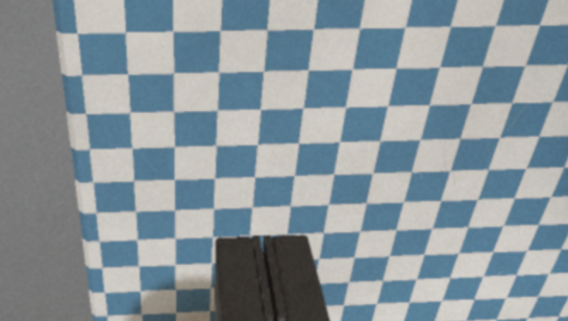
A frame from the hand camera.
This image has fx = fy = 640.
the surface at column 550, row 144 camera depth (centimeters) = 24.2
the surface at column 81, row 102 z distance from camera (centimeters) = 19.6
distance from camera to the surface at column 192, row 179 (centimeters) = 22.3
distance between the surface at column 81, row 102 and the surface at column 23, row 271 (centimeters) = 101.9
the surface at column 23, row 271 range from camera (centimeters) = 110.4
